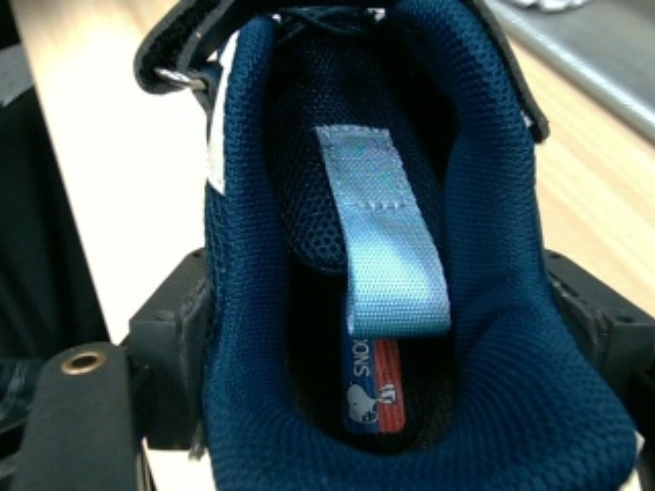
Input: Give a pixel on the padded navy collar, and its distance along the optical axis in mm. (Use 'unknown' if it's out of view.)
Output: <473, 205>, 76 millimeters
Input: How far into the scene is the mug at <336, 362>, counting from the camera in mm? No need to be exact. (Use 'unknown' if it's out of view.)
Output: unknown
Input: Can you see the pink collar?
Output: no
